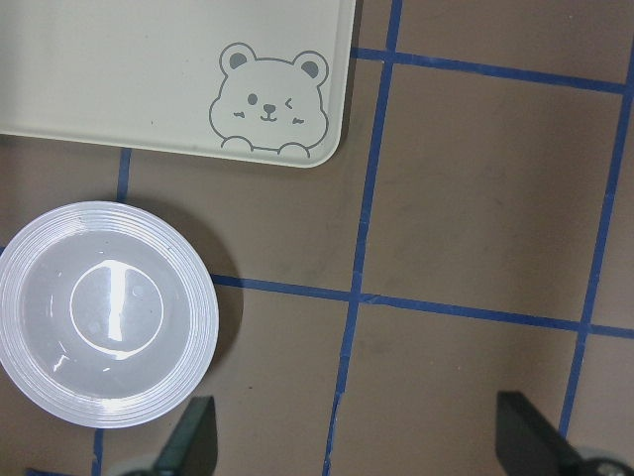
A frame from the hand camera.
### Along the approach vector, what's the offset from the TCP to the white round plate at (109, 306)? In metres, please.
0.296 metres

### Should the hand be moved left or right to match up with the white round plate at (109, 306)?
left

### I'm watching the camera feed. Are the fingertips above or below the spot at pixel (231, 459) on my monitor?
above

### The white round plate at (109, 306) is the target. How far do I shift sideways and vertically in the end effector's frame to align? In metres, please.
left: 0.225 metres, then down: 0.041 metres

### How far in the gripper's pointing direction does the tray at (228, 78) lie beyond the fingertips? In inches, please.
11.9 inches

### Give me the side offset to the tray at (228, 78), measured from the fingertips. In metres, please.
left: 0.102 metres

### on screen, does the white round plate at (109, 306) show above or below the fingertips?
above

